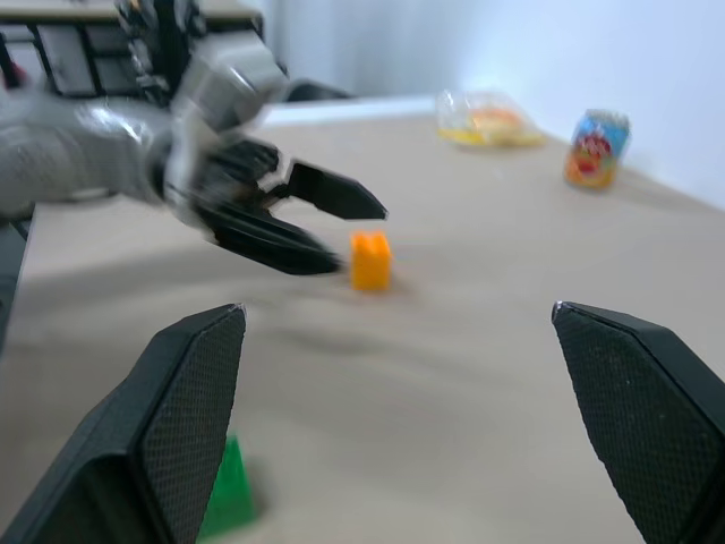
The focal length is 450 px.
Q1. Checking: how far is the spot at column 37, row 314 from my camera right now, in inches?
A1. 13.0 inches from the camera.

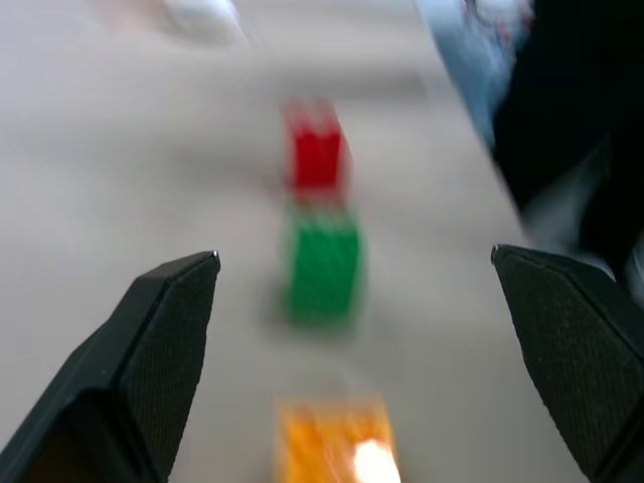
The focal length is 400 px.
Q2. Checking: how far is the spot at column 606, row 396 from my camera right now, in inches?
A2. 2.5 inches from the camera.

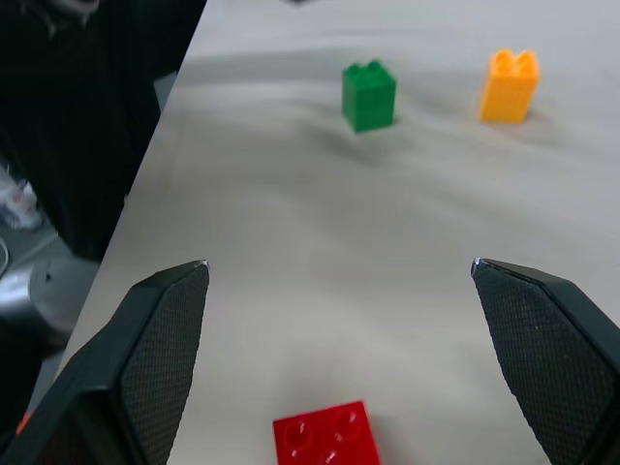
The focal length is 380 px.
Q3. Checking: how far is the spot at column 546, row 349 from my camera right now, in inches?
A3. 2.8 inches from the camera.

